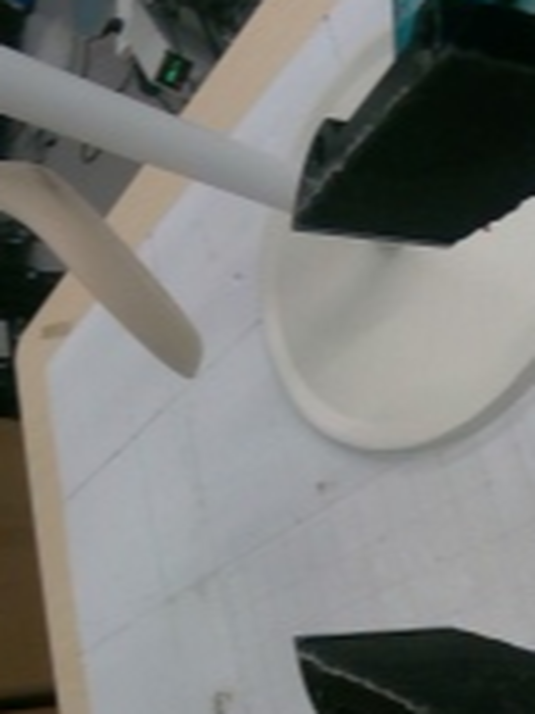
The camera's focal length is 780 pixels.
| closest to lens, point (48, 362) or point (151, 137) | point (151, 137) |
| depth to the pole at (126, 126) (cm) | 28.3 |
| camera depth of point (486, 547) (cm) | 31.8 |
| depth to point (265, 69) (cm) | 52.7 |
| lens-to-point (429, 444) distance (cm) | 34.9 |
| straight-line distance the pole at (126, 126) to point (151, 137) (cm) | 0.9 |
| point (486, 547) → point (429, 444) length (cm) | 5.5 |
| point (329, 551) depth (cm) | 39.5 |
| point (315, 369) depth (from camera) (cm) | 41.1 |
